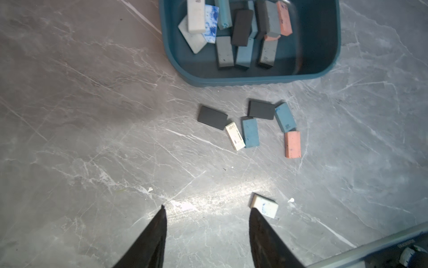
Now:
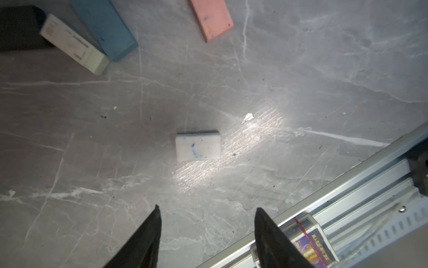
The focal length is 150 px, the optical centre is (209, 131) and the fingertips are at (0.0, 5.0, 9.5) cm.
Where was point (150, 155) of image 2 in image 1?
[237, 199]
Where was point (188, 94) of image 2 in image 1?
[268, 176]
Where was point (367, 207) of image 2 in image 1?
out of view
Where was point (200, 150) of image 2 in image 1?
[266, 209]
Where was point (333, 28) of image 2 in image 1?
[338, 174]
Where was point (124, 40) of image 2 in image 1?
[255, 142]
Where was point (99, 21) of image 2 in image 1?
[250, 132]
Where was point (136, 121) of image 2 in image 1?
[239, 178]
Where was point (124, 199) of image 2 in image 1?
[208, 221]
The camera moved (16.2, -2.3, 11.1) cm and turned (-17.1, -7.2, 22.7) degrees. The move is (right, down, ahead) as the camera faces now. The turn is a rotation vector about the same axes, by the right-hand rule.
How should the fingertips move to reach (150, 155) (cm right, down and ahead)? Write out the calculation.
In image 1: (237, 199)
Lens distortion: small
Without the rotation = (237, 199) rotated by (17.1, 7.2, -22.7) degrees = (269, 134)
Parallax in x = 269 - 150 = 119 px
Pixels from centre = 269 - 209 = 60 px
Depth = (focal length * move right - pixels from centre * move ahead) / parallax = (150 * 16.2 - 60 * 11.1) / 119 = (2430 - 666) / 119 = 1764 / 119 = 14.8 cm
Right of the camera ≈ -5.8 cm
Down from the camera ≈ 2.2 cm
From the fingertips = (right, down, depth) - fingertips = (-5.8, 2.2, 14.8) - (0.0, 5.0, 9.5) = (-5.8, -2.8, 5.3) cm
Between the fingers? no
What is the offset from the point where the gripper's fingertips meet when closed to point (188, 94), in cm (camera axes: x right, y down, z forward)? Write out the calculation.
In image 1: (268, 176)
Lens distortion: small
Without the rotation = (268, 176) rotated by (17.1, 7.2, -22.7) degrees = (294, 102)
Parallax in x = 294 - 188 = 106 px
Pixels from centre = 294 - 209 = 85 px
Depth = (focal length * move right - pixels from centre * move ahead) / parallax = (150 * 16.2 - 85 * 11.1) / 106 = (2430 - 943.5) / 106 = 1486.5 / 106 = 14.0 cm
Right of the camera ≈ -2.0 cm
Down from the camera ≈ -3.3 cm
From the fingertips = (right, down, depth) - fingertips = (-2.0, -3.3, 14.0) - (0.0, 5.0, 9.5) = (-2.0, -8.3, 4.5) cm
Between the fingers? no
